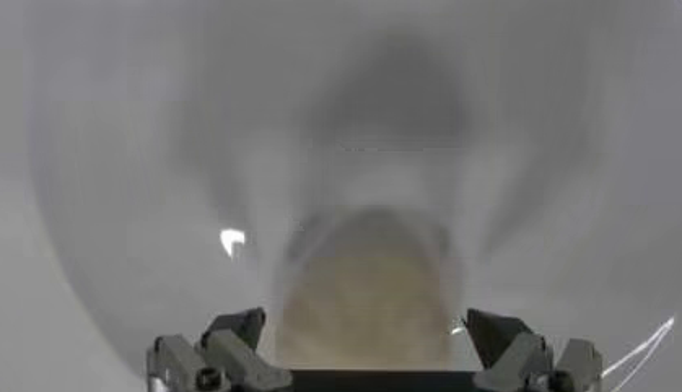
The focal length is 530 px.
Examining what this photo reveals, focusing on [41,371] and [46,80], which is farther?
[41,371]

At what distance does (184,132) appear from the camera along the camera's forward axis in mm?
247

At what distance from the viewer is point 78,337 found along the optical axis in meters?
0.261

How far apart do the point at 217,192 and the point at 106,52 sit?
79 millimetres

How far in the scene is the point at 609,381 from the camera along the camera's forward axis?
269 mm

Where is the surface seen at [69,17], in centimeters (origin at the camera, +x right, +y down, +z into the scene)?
(-11.8, -7.8, 23.0)

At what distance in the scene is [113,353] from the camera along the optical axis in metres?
0.263

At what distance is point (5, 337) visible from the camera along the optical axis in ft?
0.854

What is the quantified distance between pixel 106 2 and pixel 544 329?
25.6cm

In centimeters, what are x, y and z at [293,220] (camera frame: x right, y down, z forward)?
(-2.3, 1.2, 25.6)

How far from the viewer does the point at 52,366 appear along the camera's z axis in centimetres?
26.3

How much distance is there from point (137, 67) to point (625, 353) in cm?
27.3

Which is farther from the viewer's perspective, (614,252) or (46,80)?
(614,252)

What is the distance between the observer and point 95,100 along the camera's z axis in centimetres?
23.8

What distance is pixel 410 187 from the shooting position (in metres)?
0.255

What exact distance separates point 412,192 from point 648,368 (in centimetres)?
15.2
